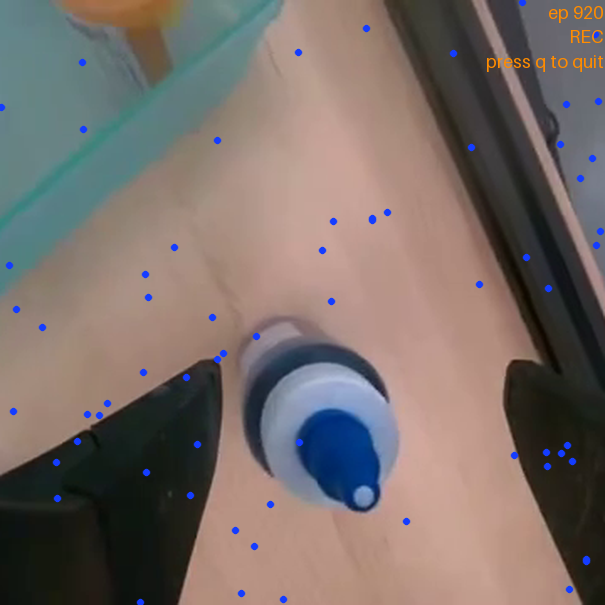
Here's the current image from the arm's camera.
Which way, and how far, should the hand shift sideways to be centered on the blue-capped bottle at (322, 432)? 0.3 inches left
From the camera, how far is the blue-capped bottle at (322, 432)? 3.9 inches
